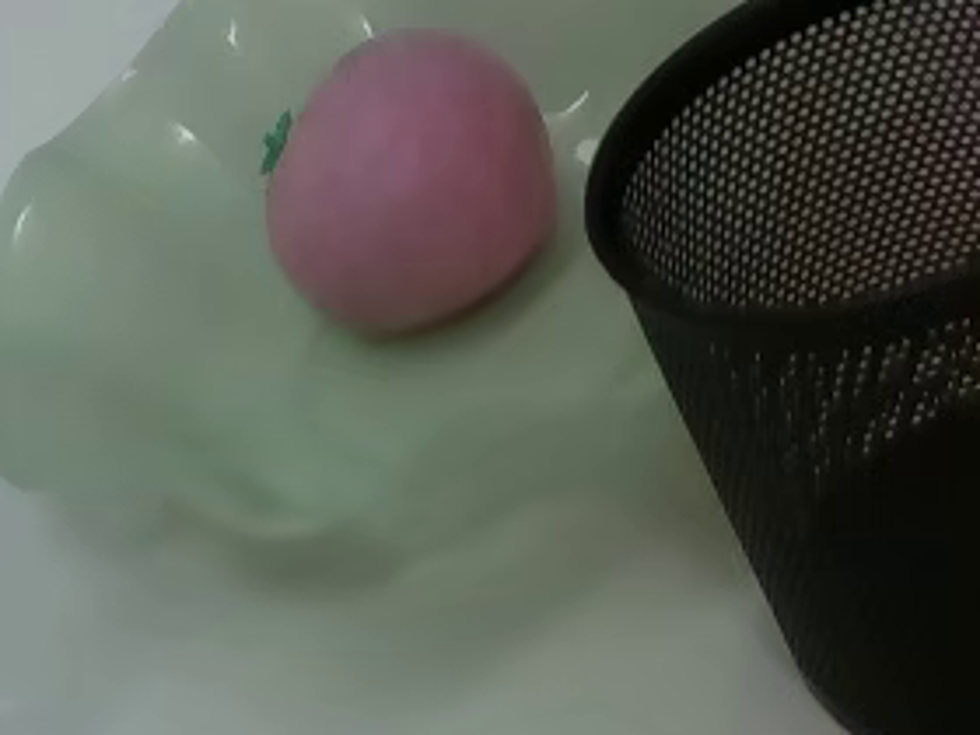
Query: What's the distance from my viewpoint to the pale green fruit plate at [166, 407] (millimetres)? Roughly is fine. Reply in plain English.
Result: It's 487 millimeters away.
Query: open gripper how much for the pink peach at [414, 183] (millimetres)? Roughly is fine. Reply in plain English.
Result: Maybe 66 millimeters.
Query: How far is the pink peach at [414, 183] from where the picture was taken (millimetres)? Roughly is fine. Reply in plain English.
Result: Maybe 449 millimeters.
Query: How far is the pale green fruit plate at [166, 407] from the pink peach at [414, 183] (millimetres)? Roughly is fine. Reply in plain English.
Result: 79 millimeters or so.
